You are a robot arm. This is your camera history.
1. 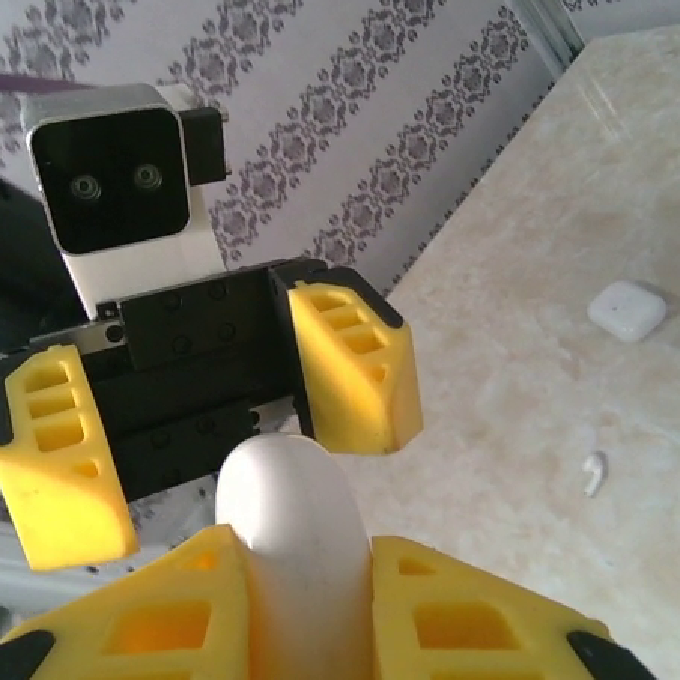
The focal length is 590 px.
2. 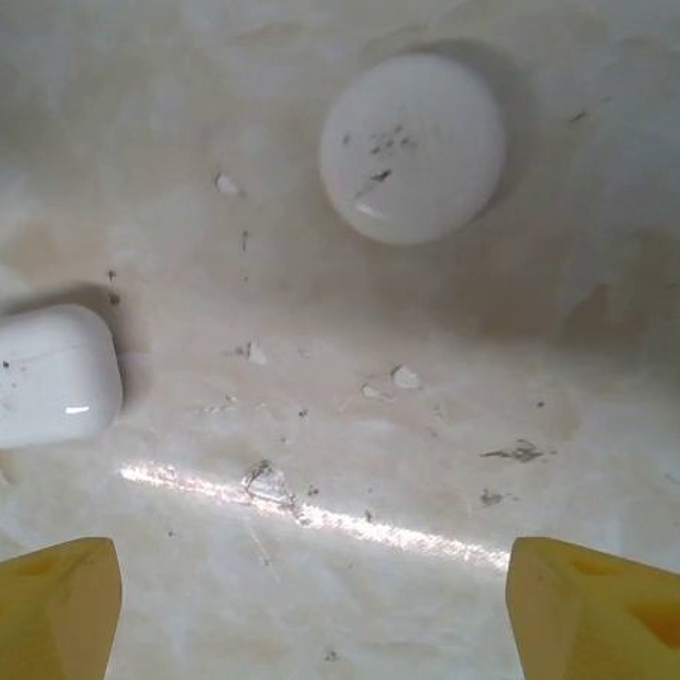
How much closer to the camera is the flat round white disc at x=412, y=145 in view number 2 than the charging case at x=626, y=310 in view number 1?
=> 0.330 metres
